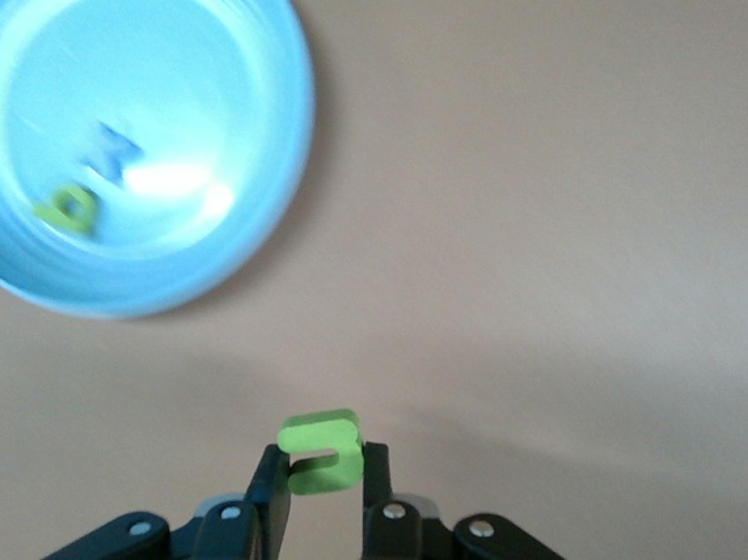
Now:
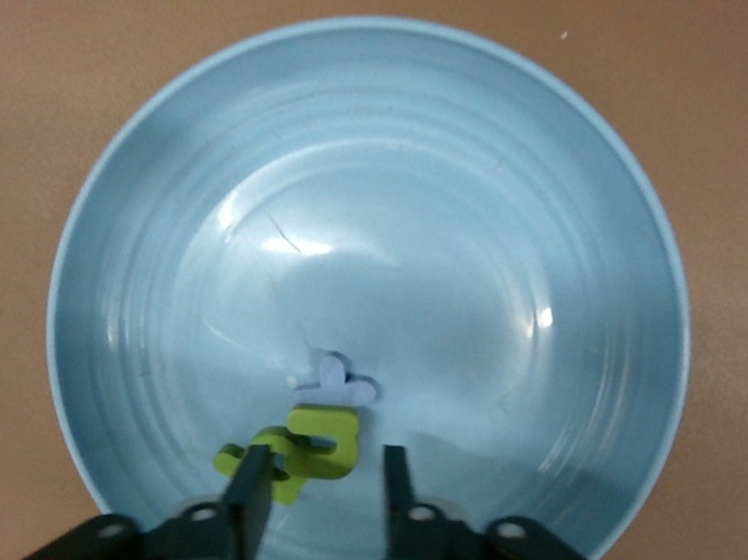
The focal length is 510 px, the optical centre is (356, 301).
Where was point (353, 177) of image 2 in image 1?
[106, 4]
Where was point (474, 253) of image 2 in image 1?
[190, 46]
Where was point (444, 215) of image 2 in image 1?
[168, 23]
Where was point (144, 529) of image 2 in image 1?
on the gripper
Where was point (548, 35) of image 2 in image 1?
out of view
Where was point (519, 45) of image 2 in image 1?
out of view
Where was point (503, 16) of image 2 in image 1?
out of view
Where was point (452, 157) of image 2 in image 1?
out of view
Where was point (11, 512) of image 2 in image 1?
out of view
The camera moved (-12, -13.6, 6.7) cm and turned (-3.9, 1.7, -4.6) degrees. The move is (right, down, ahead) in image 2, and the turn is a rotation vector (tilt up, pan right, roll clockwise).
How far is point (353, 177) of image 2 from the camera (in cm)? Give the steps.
In image 1: (106, 4)
Lens distortion: small
Corrected for the turn = (106, 4) rotated by (3.9, -1.7, 4.6) degrees = (103, -71)
Shift in x = 103 − 353 = -250 px
Pixels from centre = 103 − 356 = -253 px
Depth = (focal length × move right − pixels from centre × move ahead) / shift = (510 × (-12) − (-253) × 6.7) / (-250) = (-6120 − (-1695.1)) / (-250) = -4424.9 / (-250) = 17.7 cm
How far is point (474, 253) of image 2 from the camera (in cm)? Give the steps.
In image 1: (190, 46)
Lens distortion: small
Corrected for the turn = (190, 46) rotated by (3.9, -1.7, 4.6) degrees = (190, -16)
Shift in x = 190 − 474 = -284 px
Pixels from centre = 190 − 356 = -166 px
Depth = (focal length × move right − pixels from centre × move ahead) / shift = (510 × (-12) − (-166) × 6.7) / (-284) = (-6120 − (-1112.2)) / (-284) = -5007.8 / (-284) = 17.6 cm
